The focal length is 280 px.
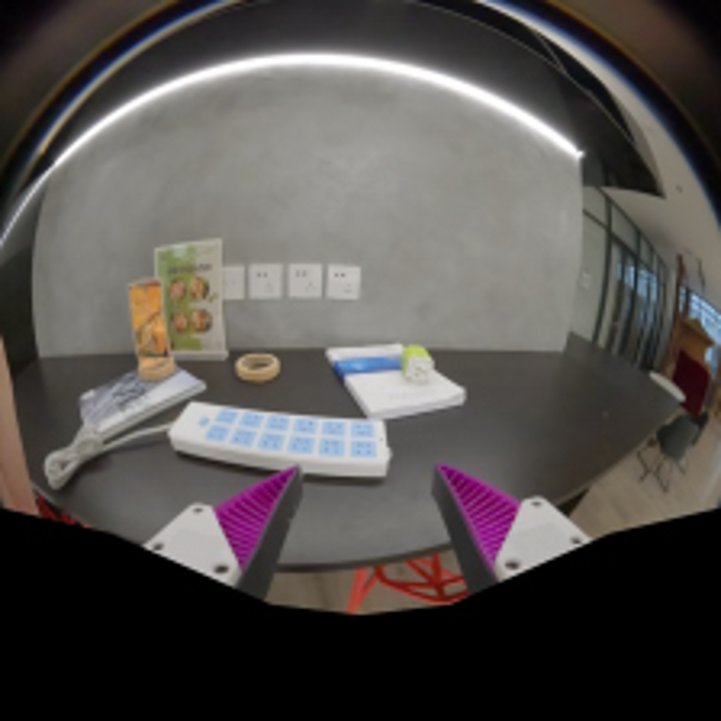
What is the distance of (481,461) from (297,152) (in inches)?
31.95

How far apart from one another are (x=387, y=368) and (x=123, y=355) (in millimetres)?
841

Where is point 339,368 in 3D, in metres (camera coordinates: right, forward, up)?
(-0.049, 0.639, -0.020)

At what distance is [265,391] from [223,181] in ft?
1.849

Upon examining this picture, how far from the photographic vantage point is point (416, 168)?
64.6 cm

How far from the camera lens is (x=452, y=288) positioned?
0.799 metres

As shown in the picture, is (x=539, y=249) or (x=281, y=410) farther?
(x=539, y=249)

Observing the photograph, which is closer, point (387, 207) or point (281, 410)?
point (281, 410)

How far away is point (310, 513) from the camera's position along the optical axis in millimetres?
299

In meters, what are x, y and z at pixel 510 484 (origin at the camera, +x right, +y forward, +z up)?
(0.220, 0.343, -0.184)

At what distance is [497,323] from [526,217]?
39.9 centimetres

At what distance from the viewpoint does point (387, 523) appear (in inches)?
11.52

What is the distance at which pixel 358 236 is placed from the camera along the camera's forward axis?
69.9 centimetres

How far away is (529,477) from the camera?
35.0 cm

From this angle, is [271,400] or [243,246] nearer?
[271,400]

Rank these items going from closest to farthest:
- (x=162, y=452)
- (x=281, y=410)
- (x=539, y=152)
(x=162, y=452) < (x=281, y=410) < (x=539, y=152)

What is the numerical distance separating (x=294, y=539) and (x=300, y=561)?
3.2cm

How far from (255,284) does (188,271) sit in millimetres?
193

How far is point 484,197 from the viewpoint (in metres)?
0.705

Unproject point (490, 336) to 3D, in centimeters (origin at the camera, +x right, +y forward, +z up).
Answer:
(44.2, 88.7, 7.9)

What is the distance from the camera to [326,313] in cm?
76.4

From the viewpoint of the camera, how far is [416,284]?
2.550 ft

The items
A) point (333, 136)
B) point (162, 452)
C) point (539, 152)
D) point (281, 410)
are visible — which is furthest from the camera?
point (539, 152)
